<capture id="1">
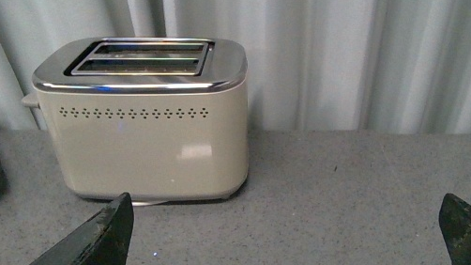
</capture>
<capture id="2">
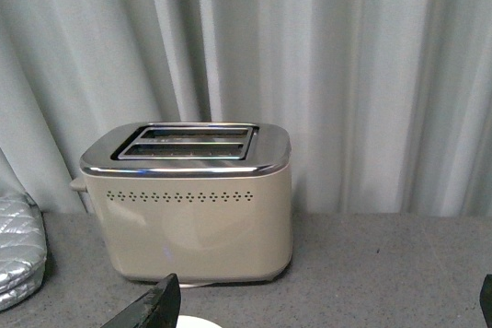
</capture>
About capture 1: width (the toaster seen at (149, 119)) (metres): 0.24
